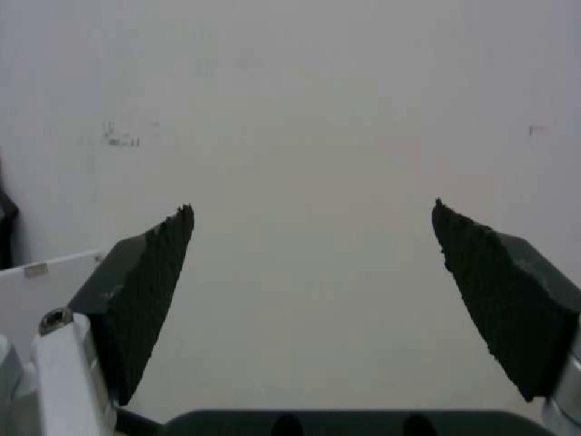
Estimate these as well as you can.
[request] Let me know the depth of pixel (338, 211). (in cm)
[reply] Roughly 53.8 cm from the viewpoint.
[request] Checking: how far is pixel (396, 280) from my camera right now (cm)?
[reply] The depth is 51.1 cm.
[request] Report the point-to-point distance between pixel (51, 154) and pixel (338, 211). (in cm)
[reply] Looks like 78.6 cm.
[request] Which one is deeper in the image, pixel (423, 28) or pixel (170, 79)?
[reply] The more distant is pixel (170, 79).
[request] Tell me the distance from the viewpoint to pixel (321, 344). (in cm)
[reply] Maybe 56.9 cm.
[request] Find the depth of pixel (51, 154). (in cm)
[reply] That's 79.5 cm.
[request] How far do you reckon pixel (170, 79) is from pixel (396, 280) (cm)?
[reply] Just about 56.0 cm.
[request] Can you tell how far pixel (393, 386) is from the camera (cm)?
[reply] Roughly 52.8 cm.
